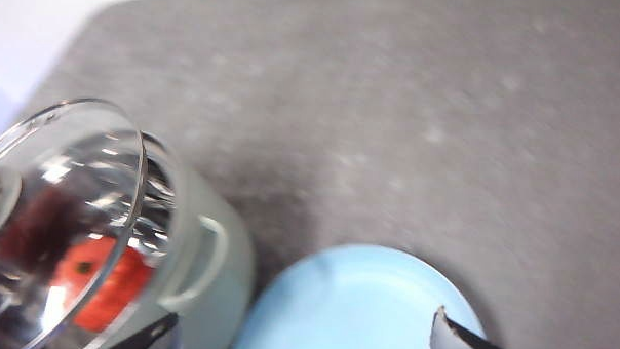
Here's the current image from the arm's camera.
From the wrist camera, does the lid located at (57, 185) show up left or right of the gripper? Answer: Easy: left.
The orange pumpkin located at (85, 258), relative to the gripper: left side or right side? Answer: Left, I think.
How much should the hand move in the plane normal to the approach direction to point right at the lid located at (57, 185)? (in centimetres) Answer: Aligning the claw with the lid located at (57, 185) in the tool frame takes 22.4 centimetres left and 3.7 centimetres down.
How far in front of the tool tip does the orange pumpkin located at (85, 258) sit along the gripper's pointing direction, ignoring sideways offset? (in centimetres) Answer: The orange pumpkin located at (85, 258) is 24.2 centimetres ahead.
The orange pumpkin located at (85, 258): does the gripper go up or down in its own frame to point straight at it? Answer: In the gripper frame, the vertical direction toward the orange pumpkin located at (85, 258) is down.
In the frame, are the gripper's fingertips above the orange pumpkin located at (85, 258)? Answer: No.
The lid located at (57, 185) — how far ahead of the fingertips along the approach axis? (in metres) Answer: 0.293 metres along the approach axis.
